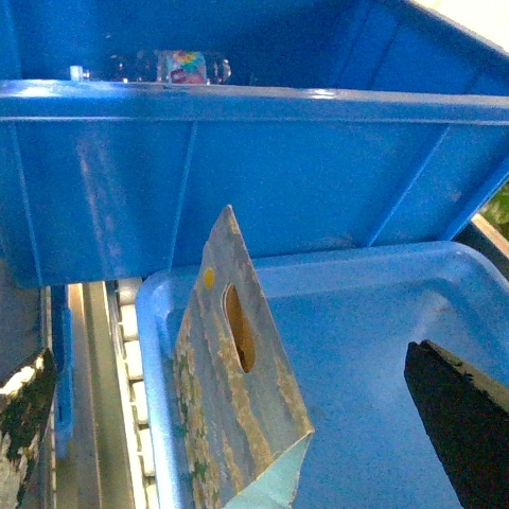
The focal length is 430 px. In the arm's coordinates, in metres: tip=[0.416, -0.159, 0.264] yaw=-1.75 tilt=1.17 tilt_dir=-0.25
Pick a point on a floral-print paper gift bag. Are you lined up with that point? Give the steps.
Floral-print paper gift bag: at (248, 429)
Spot straight below the gripper: (176, 486)
Gap right in the image ~ 0.025 m
Gap up in the image ~ 0.010 m
Image right, in the arm's axes = (cos(yaw), sin(yaw)) = (cos(-1.75), sin(-1.75)) = (-0.178, -0.984)
Image up, in the arm's axes = (-sin(yaw), cos(yaw)) = (0.984, -0.178)
Move = gap right * image right + gap up * image up = 0.025 * (-0.178, -0.984) + 0.010 * (0.984, -0.178) = (0.005, -0.026) m
Goal = tip + move = (0.416, -0.159) + (0.005, -0.026) = (0.421, -0.185) m
Distance to move = sqrt(0.005**2 + (-0.026)**2) = 0.026 m
Lined up (within 0.02 m)? 0.026 >= 0.02, so no
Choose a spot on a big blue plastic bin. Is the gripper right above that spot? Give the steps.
Big blue plastic bin: at (381, 127)
Spot straight below the gripper: (176, 486)
Gap right in the image ~ 0.132 m
Gap up in the image ~ 0.209 m
Image right, in the arm's axes = (cos(yaw), sin(yaw)) = (cos(-1.75), sin(-1.75)) = (-0.178, -0.984)
Image up, in the arm's axes = (-sin(yaw), cos(yaw)) = (0.984, -0.178)
Move = gap right * image right + gap up * image up = 0.132 * (-0.178, -0.984) + 0.209 * (0.984, -0.178) = (0.182, -0.167) m
Goal = tip + move = (0.416, -0.159) + (0.182, -0.167) = (0.598, -0.326) m
Distance to move = sqrt(0.182**2 + (-0.167)**2) = 0.247 m
Lined up (within 0.02 m)? 0.247 >= 0.02, so no
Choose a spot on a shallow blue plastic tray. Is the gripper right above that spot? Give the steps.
Shallow blue plastic tray: at (350, 310)
Spot straight below the gripper: (176, 486)
Gap right in the image ~ 0.160 m
Gap up in the image ~ 0.151 m
Image right, in the arm's axes = (cos(yaw), sin(yaw)) = (cos(-1.75), sin(-1.75)) = (-0.178, -0.984)
Image up, in the arm's axes = (-sin(yaw), cos(yaw)) = (0.984, -0.178)
Move = gap right * image right + gap up * image up = 0.160 * (-0.178, -0.984) + 0.151 * (0.984, -0.178) = (0.120, -0.184) m
Goal = tip + move = (0.416, -0.159) + (0.120, -0.184) = (0.536, -0.343) m
Distance to move = sqrt(0.120**2 + (-0.184)**2) = 0.220 m
Lined up (within 0.02 m)? 0.220 >= 0.02, so no
